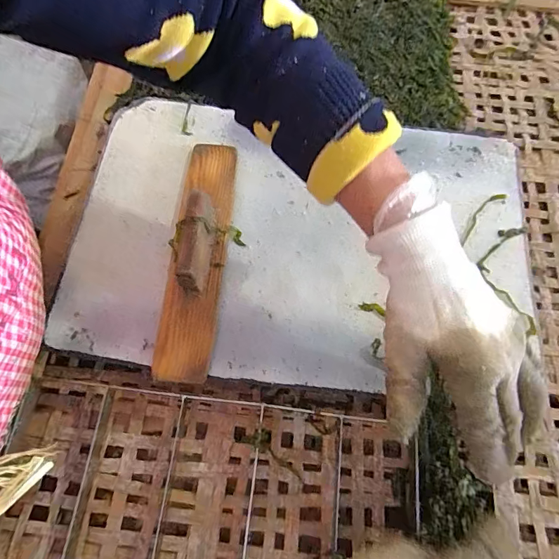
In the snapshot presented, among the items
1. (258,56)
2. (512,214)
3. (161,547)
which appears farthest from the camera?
(512,214)

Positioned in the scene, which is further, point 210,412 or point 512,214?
point 512,214

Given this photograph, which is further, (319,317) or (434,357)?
(319,317)

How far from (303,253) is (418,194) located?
0.152m

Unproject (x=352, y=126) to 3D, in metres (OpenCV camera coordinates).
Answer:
(0.042, -0.088, 0.233)

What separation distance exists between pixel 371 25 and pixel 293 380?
442mm

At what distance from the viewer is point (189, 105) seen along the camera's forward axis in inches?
16.94

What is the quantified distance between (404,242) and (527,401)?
5.07 inches

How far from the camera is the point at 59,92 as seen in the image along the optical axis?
110.0 centimetres

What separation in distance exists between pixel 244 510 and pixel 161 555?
67mm

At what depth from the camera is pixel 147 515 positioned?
1.004 ft

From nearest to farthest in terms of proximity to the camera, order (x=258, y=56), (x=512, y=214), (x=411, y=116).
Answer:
(x=258, y=56) → (x=512, y=214) → (x=411, y=116)

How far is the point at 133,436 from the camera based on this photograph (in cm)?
32.9

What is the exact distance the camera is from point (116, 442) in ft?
1.072

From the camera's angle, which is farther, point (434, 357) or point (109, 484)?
point (109, 484)

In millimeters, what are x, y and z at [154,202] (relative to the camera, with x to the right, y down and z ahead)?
(-120, -74, 388)

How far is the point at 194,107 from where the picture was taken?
42.8cm

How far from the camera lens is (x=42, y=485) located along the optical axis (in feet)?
1.030

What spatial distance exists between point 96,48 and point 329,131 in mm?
135

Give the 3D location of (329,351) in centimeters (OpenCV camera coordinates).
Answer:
(4.3, 6.1, 34.1)

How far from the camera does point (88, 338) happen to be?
339 mm

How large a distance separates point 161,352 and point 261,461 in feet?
0.395

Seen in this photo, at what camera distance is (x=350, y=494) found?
0.314 m
